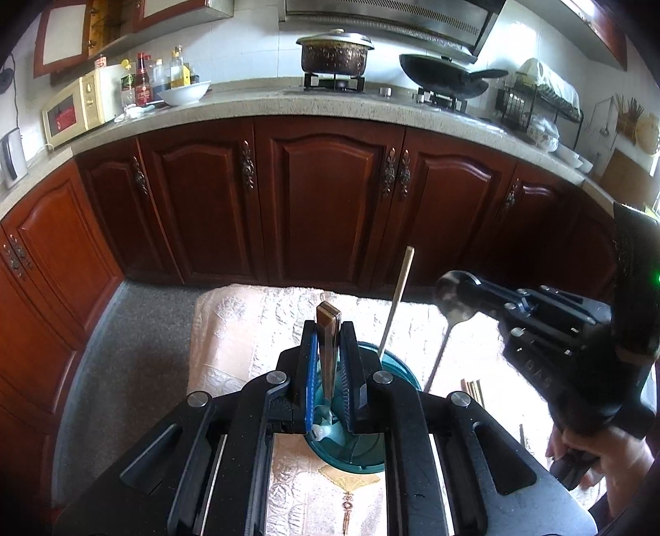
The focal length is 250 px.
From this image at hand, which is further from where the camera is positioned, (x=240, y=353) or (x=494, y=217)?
(x=494, y=217)

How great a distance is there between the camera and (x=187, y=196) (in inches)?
28.60

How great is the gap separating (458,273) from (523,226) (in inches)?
34.94

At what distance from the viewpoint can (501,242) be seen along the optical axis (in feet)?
2.660

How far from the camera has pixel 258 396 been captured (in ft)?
0.227

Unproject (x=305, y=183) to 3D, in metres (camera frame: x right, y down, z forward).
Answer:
(-0.062, -0.252, 0.708)

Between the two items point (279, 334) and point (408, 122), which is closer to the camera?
point (279, 334)

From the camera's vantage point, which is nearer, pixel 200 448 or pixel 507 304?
pixel 200 448

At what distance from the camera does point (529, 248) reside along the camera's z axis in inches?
32.13

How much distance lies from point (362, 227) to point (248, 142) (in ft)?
1.449

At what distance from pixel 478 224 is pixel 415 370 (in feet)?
2.172

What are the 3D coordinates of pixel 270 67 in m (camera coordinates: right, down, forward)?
(-0.256, -0.918, 0.861)

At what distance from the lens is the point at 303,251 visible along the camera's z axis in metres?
0.889

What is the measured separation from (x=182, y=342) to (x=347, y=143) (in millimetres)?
954

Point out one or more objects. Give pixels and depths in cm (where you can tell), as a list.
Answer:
- metal spoon [452,320]: 18.6 cm
- teal cup [402,375]
- wooden-handled fork [329,330]: 11.7 cm

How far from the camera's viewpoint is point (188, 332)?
93.7cm

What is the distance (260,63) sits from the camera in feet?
2.766

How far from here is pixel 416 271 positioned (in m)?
0.934
